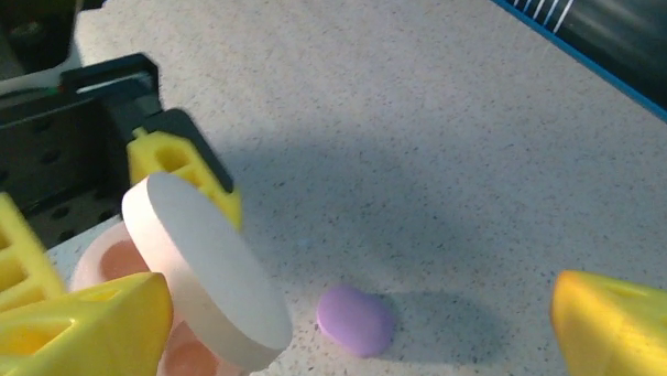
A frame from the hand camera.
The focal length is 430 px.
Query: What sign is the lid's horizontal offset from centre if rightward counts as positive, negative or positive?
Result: negative
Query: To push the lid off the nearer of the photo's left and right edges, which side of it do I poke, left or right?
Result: right
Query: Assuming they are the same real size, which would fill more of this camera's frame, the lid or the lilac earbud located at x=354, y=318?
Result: the lid
